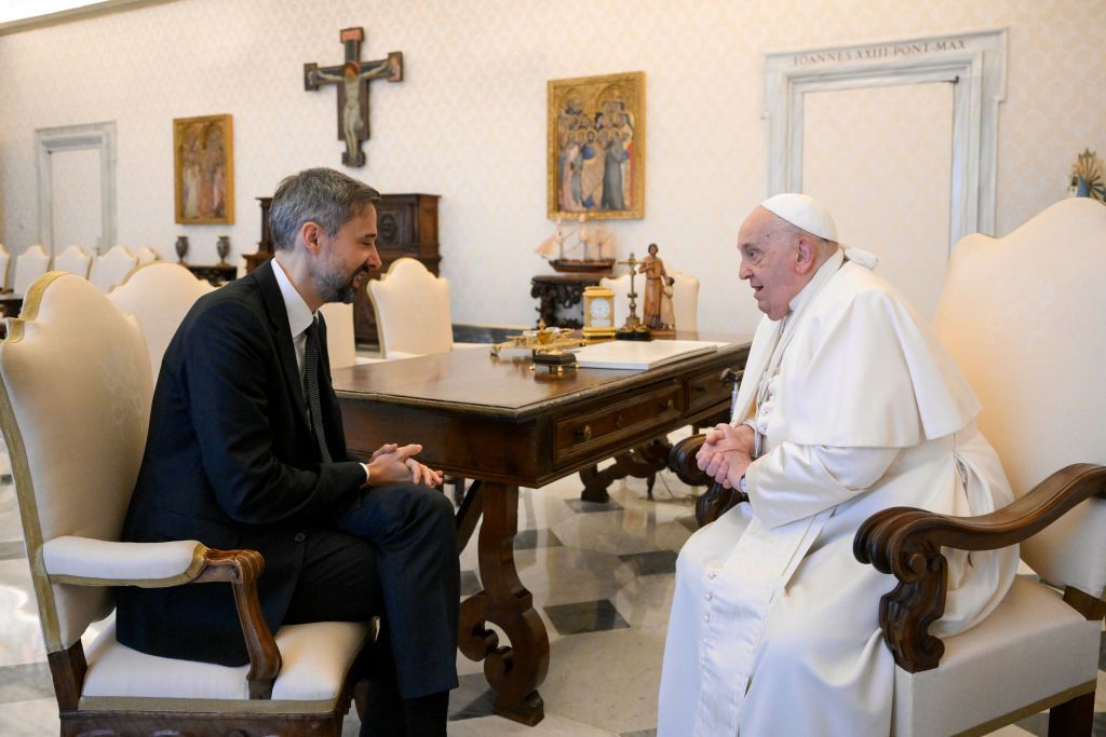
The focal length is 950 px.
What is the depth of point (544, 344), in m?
3.947
